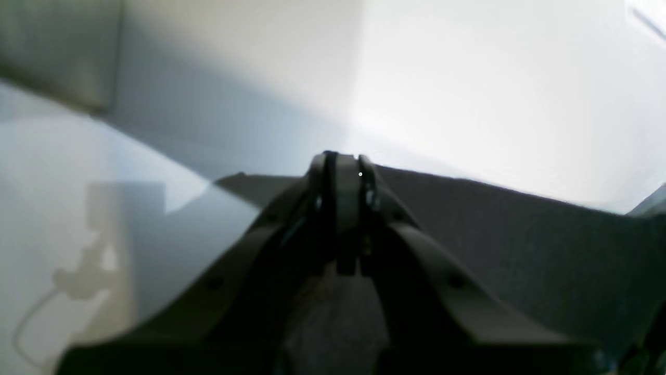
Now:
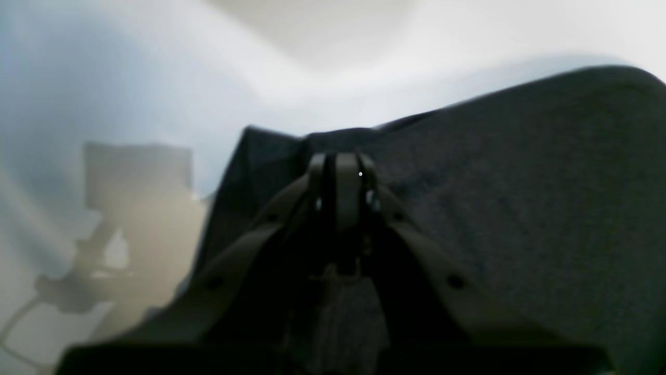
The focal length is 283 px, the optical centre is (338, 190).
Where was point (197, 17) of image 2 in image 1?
[205, 190]
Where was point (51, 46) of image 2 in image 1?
[114, 214]
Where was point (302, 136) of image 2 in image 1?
hidden
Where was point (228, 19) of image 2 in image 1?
[224, 189]
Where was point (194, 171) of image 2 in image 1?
hidden
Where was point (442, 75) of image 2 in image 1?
hidden
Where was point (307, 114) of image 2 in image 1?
hidden
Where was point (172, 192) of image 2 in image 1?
hidden
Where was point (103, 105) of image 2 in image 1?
[146, 247]
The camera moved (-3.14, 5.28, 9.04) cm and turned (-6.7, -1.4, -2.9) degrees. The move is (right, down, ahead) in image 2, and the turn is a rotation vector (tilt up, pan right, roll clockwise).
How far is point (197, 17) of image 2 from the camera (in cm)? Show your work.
Match in image 1: (205, 190)
Lens distortion: small
With the camera's turn undone = (205, 190) rotated by (6.7, 1.4, 2.9) degrees = (213, 150)
Parallax in y = 150 − 17 = 133 px
Pixels from centre = 150 − 190 = -40 px
Depth = (focal length × move down − pixels from centre × move ahead) ÷ parallax = (283 × 5.28 − (-40) × 9.04) ÷ 133 = (1494.24 − (-361.6)) ÷ 133 = 1855.84 ÷ 133 = 14.0 cm
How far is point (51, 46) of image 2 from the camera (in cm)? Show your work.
Match in image 1: (114, 214)
Lens distortion: too large to triangulate
Depth by eye ≈ 13.1 cm
